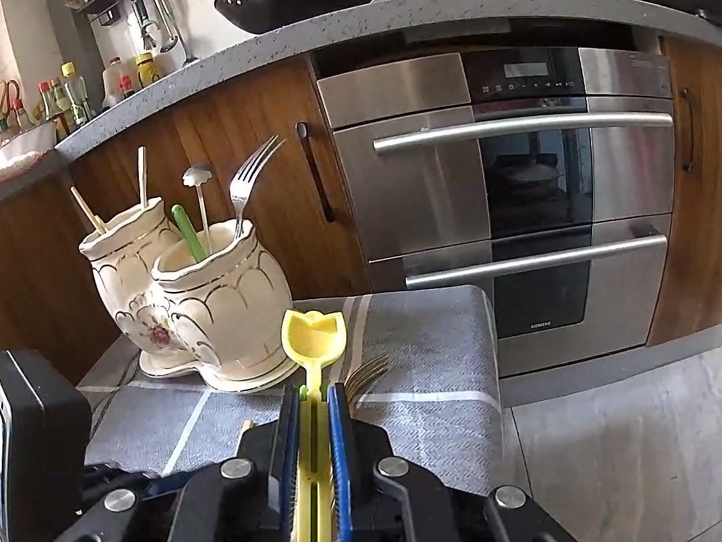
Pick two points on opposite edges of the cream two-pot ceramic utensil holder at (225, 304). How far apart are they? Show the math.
Actual span ≈ 8.8 cm
Edge pixels: (177, 340), (285, 281)
Span in pixels = √((285 - 177)² + (340 - 281)²) = 123 px
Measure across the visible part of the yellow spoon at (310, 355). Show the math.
Actual span ≈ 1.9 cm
Edge pixels: (287, 354), (339, 357)
Span in pixels = √((339 - 287)² + (357 - 354)²) = 52 px
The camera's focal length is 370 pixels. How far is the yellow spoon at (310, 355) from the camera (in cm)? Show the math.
Distance = focal length · actual span / span in pixels = 370 · 1.9 / 52 = 13.5 cm
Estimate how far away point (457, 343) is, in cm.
26.4
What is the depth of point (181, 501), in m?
0.065
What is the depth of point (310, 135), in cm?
48.2
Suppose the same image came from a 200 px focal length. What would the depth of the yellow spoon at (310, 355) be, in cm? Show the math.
Distance = focal length · actual span / span in pixels = 200 · 1.9 / 52 = 7.3 cm
